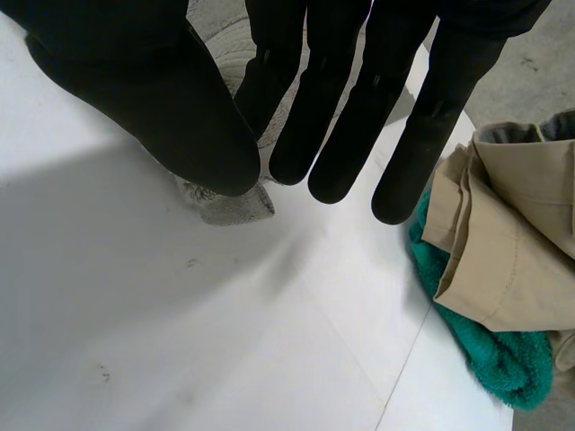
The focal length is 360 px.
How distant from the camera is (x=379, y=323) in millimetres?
233

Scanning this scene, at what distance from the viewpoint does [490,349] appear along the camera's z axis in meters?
0.269

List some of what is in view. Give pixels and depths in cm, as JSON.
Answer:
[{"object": "teal cloth", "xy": [486, 351], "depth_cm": 27.0}]

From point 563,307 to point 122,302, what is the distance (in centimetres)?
24.5

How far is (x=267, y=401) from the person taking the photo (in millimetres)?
161

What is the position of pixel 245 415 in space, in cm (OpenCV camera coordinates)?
(-1.7, 8.8, 15.2)

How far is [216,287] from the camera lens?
16.6cm

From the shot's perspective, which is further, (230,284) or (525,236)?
(525,236)

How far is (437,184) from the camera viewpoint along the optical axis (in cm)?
27.1

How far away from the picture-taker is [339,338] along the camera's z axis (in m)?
0.204

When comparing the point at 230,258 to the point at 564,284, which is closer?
the point at 230,258

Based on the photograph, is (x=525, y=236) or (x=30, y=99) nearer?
(x=30, y=99)

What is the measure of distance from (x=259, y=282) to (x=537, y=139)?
25.6 cm

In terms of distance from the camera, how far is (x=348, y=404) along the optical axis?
191 millimetres

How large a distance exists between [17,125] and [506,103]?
649mm

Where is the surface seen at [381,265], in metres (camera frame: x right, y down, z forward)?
(0.071, 0.038, 0.258)

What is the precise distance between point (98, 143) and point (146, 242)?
0.163ft

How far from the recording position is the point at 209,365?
0.150 m
